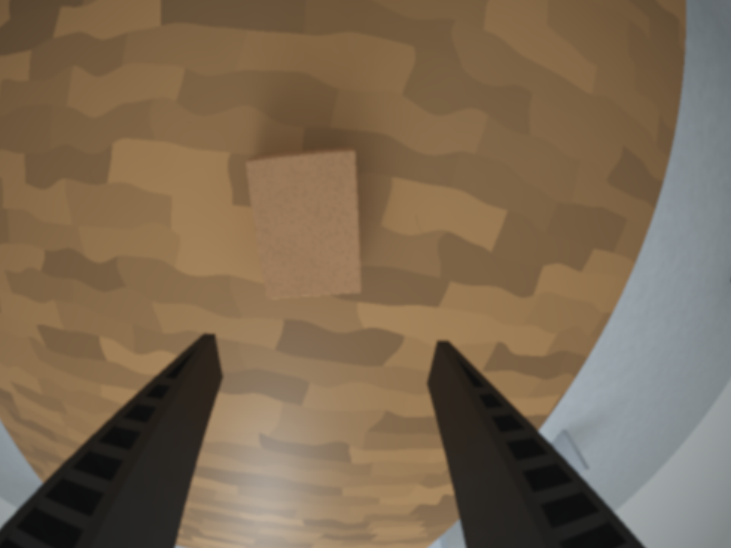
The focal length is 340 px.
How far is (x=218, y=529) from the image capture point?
36.7 cm

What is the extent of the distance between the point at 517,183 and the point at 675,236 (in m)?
1.635

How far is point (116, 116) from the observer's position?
0.497 feet

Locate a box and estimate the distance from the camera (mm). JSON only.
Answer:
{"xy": [307, 222], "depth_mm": 173}

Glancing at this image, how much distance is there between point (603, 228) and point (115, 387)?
1.445 feet

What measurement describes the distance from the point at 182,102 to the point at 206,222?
76 mm

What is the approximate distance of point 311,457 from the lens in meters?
0.293

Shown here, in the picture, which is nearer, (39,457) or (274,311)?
(274,311)

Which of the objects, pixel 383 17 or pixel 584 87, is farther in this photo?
pixel 584 87

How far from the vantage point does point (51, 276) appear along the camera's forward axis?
18.5 cm

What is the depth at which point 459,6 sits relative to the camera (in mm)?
151

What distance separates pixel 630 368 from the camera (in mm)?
1436

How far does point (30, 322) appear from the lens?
0.197 meters

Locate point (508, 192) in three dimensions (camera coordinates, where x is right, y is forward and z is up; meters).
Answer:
(0.094, 0.203, 0.053)

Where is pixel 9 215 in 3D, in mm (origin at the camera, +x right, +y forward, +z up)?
(-279, 157, 51)

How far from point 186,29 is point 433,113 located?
0.152 meters

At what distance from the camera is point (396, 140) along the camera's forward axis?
0.601ft

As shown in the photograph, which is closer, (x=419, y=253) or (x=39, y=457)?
(x=419, y=253)
